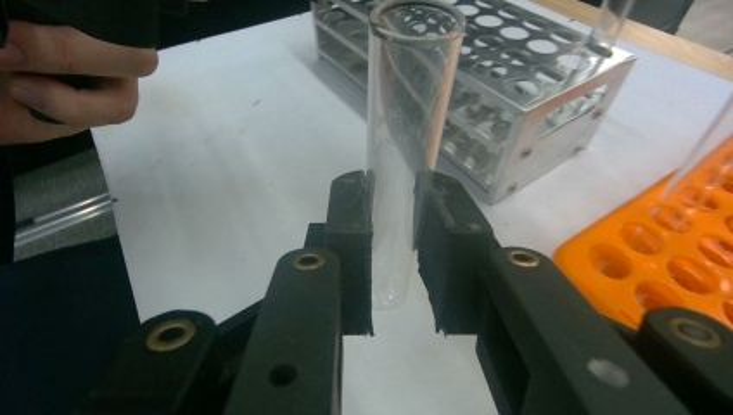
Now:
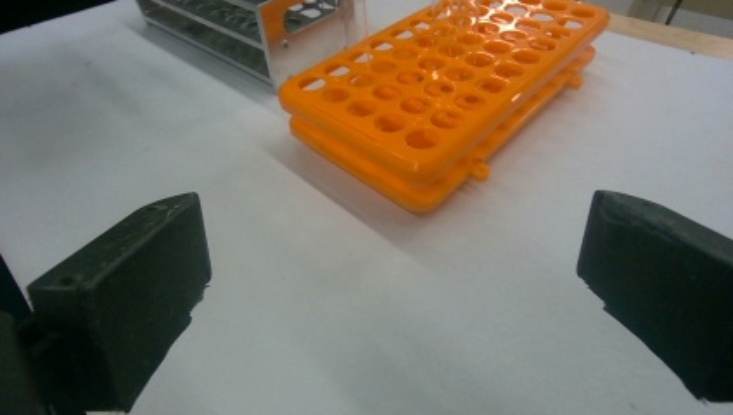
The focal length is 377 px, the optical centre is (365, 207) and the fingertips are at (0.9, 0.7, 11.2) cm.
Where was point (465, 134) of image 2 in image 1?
out of view
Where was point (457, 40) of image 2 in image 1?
out of view
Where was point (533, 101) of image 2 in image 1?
out of view
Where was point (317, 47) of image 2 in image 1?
[554, 150]
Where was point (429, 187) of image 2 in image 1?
out of view
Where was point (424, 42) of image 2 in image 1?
out of view
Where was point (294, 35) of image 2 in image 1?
[541, 138]
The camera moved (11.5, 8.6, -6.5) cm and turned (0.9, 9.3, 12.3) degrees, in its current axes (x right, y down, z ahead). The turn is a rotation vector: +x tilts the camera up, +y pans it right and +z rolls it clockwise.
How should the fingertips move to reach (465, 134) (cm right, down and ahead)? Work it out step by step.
Same point in image 1: out of view, so can't triangulate
Estimated depth ≈ 20.2 cm
Right of the camera = (x - centre x) · depth / focal length = (465 - 365) · 20.2 / 377 = 5.4 cm
Down from the camera = (y - centre y) · depth / focal length = (134 - 207) · 20.2 / 377 = -3.9 cm
From the fingertips = (right, down, depth) - fingertips = (5.4, -3.9, 20.2) - (0.9, 0.7, 11.2) = (4.5, -4.6, 9.0) cm
Would the fingertips close on that exact spot? no
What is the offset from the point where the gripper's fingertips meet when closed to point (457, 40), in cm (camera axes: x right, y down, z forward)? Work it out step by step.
Same point in image 1: out of view, so can't triangulate
Estimated depth ≈ 27.5 cm
Right of the camera = (x - centre x) · depth / focal length = (457 - 365) · 27.5 / 377 = 6.7 cm
Down from the camera = (y - centre y) · depth / focal length = (40 - 207) · 27.5 / 377 = -12.2 cm
From the fingertips = (right, down, depth) - fingertips = (6.7, -12.2, 27.5) - (0.9, 0.7, 11.2) = (5.8, -12.9, 16.3) cm
Would the fingertips close on that exact spot? no
